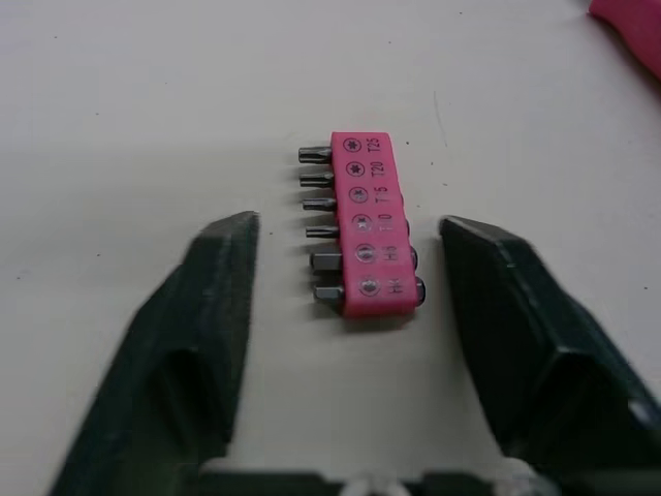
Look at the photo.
[request] Camera-to-pink bit holder at [370, 254] range? [cm] Digits only.
[reply] 8.8
[request] Camera distance of the surface at [471, 127]? [cm] Digits only.
[reply] 12.4
[request] Which is nearest the camera out of the surface at [313, 397] and the surface at [601, 346]?
[reply] surface at [601, 346]
[request] How far does the surface at [344, 128] lie from the point of view of this shot? [cm] Digits only.
[reply] 11.9
[request] What's the camera depth reading for the surface at [324, 439]? [cm] Digits only.
[reply] 7.8
[request] The surface at [239, 238] is how far from the camera? [cm] Digits only.
[reply] 8.9
[request] Give me the depth of the surface at [654, 293]. [cm] Digits only.
[reply] 9.8
[request] what is distance between the surface at [239, 238] and the pink bit holder at [370, 254]
[cm] Digits only.
[reply] 2.9
